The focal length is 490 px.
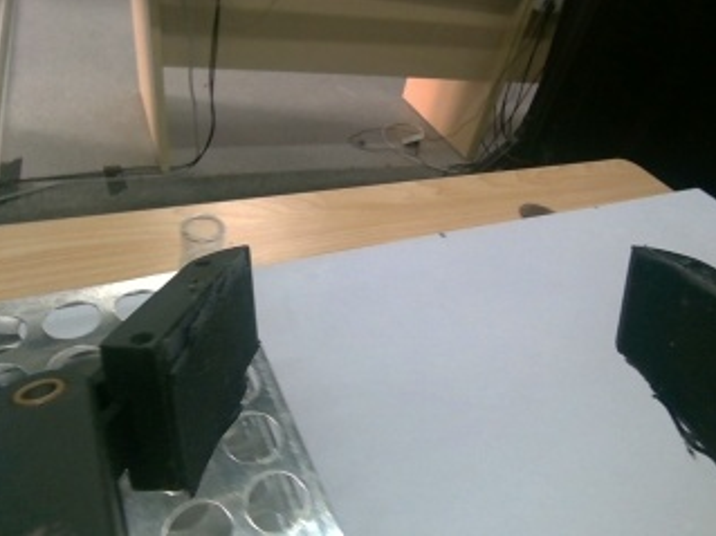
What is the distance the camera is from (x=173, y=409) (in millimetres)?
68

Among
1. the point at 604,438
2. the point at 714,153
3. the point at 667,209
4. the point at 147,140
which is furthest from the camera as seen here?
the point at 147,140

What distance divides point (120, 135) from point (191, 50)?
51.4 centimetres

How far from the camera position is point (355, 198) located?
457 millimetres

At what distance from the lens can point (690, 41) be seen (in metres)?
1.121

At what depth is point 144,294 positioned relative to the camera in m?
0.208

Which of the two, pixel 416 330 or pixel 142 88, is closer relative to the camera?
pixel 416 330

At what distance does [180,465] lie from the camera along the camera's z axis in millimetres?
70

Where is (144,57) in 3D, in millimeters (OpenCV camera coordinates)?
(-650, -646, 1523)

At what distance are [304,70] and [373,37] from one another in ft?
0.806

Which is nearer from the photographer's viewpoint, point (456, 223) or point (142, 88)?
point (456, 223)

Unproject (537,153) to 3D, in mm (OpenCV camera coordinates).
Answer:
(570, -363, 1510)

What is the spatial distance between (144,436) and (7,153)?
1.803 m

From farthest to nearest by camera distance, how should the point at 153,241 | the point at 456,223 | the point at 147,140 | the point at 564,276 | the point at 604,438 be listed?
the point at 147,140, the point at 456,223, the point at 564,276, the point at 153,241, the point at 604,438

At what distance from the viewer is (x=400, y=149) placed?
194.6cm

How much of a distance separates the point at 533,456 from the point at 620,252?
0.837 feet

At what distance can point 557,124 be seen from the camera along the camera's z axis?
1429 millimetres

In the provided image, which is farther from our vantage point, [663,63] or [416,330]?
[663,63]

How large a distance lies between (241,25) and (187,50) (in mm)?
161

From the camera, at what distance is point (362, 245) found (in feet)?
1.330

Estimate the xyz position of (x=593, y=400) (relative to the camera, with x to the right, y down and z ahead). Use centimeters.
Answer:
(15.1, 8.5, 30.2)

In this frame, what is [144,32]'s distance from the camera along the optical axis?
1387mm

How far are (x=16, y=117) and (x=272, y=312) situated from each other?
1807mm
